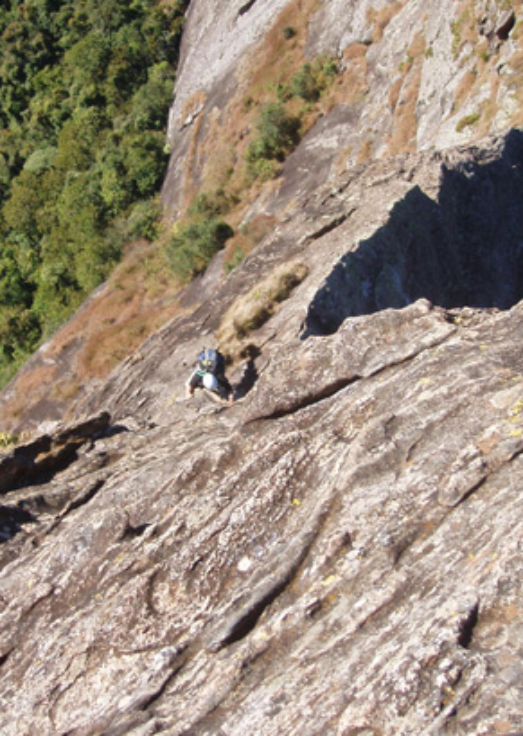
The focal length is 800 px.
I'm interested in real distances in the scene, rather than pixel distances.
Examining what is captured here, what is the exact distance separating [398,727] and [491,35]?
31.1m

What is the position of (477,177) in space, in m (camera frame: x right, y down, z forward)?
(6.17, -5.47, 23.39)

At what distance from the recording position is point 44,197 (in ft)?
214

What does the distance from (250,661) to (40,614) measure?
319 cm

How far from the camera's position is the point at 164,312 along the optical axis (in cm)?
4297

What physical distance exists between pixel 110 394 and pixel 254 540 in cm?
1262

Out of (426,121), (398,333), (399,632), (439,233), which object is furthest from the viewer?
(426,121)

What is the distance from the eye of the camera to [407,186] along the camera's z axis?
2056 centimetres

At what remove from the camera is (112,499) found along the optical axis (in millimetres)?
11262

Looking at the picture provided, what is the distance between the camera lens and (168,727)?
7.92 m

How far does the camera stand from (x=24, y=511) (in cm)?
1205

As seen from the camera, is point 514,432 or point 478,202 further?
point 478,202

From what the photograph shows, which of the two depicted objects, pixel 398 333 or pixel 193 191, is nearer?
pixel 398 333

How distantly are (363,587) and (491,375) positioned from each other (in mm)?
3196

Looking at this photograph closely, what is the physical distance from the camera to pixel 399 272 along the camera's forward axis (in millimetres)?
19062

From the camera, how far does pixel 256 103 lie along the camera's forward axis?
53.2m

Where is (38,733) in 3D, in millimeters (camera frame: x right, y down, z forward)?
(-2479, 4059, 8778)

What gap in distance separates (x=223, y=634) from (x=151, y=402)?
36.6ft

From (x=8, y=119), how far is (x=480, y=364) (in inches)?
2984

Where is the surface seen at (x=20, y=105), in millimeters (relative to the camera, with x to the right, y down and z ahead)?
(-22998, -25054, 75714)

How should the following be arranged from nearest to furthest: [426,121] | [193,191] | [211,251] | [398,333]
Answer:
[398,333]
[426,121]
[211,251]
[193,191]

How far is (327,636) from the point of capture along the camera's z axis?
8.12 meters

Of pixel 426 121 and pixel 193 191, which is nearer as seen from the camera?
pixel 426 121
